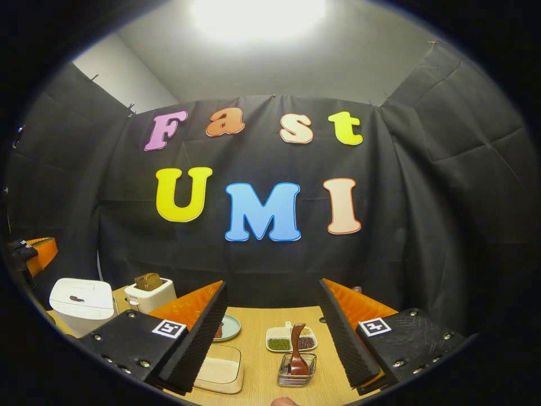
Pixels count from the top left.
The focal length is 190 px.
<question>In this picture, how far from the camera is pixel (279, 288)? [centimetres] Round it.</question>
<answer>approx. 76 centimetres</answer>
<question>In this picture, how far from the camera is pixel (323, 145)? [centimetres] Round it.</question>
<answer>approx. 95 centimetres</answer>
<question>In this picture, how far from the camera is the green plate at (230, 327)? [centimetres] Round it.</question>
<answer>approx. 49 centimetres</answer>
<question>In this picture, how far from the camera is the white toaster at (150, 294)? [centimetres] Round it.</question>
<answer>approx. 42 centimetres</answer>
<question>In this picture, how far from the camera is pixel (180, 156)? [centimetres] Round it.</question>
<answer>approx. 94 centimetres</answer>
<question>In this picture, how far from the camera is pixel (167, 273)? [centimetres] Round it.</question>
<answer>approx. 79 centimetres</answer>
